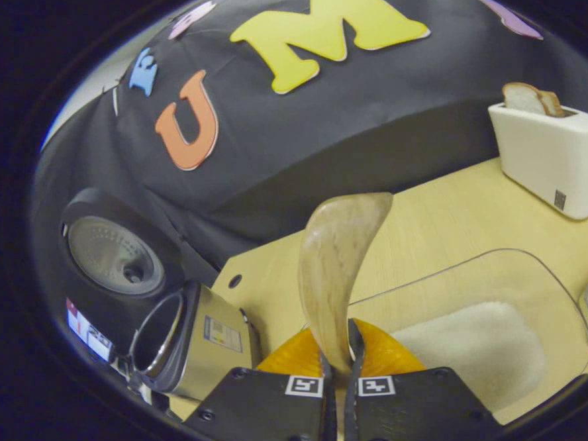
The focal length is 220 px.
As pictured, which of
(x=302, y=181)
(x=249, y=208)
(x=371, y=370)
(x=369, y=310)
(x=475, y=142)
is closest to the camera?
(x=371, y=370)

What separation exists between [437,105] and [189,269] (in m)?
0.90

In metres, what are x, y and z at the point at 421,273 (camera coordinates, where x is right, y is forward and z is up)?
(0.167, 0.245, -0.078)

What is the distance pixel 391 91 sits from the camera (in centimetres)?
30.9

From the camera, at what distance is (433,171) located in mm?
395

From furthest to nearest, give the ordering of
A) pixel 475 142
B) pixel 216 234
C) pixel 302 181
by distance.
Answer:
pixel 216 234 → pixel 302 181 → pixel 475 142

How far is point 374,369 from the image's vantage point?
0.229ft

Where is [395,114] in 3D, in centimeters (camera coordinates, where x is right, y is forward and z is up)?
(17.5, 33.4, 23.4)

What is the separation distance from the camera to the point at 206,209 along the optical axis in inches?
26.63

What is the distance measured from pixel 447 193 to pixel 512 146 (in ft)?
0.58

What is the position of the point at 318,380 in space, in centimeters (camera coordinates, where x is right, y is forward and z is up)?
(0.6, 6.3, -7.0)

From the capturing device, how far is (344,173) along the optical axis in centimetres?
46.2

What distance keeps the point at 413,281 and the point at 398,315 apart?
59 mm

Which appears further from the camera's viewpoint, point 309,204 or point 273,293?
point 309,204

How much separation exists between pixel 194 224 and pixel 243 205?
0.779 feet

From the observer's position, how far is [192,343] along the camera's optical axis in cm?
16.5

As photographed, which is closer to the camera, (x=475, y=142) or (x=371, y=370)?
(x=371, y=370)

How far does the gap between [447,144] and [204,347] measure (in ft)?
1.77

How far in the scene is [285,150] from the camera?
1.537 ft

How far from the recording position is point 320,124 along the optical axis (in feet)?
1.33

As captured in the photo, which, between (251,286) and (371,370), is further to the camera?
(251,286)

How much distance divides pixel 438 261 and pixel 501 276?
0.10 m

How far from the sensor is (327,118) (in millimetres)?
391
